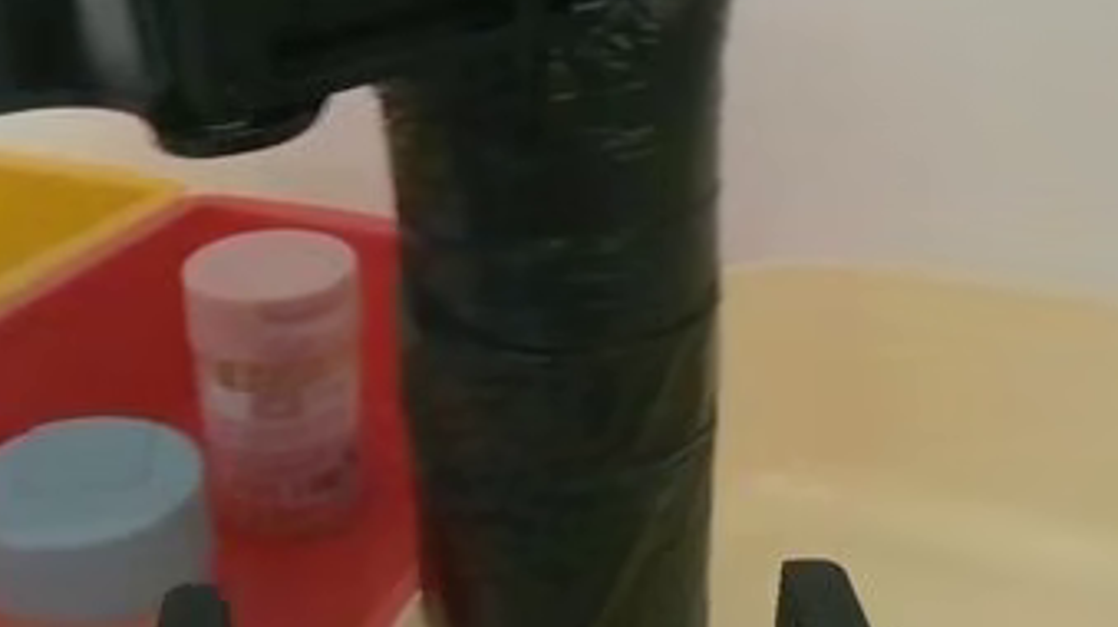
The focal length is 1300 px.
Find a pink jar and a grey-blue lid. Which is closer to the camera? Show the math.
Pink jar: at (268, 295), depth ≈ 34.8 cm
Grey-blue lid: at (84, 519), depth ≈ 25.6 cm
Compare the depths: 25.6 < 34.8
Answer: grey-blue lid
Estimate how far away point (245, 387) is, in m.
0.359
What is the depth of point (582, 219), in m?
0.167
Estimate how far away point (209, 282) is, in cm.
35.7
